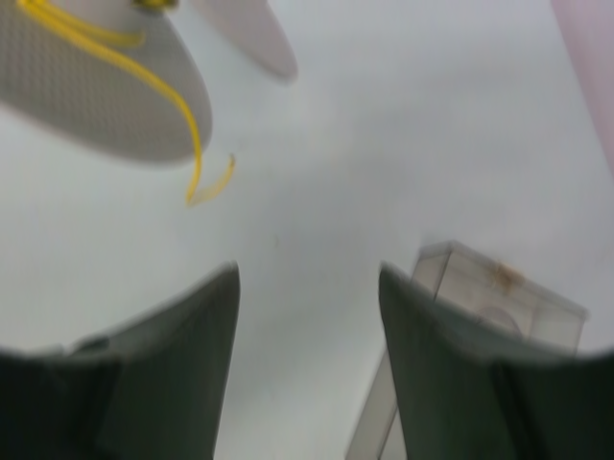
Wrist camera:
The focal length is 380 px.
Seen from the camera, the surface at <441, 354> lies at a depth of 80 mm.
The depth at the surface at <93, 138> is 132 mm.
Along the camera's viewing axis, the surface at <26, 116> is 115 mm out.
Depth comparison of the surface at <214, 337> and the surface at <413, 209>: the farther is the surface at <413, 209>.
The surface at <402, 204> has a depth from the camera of 410 mm.
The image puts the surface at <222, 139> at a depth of 377 mm.
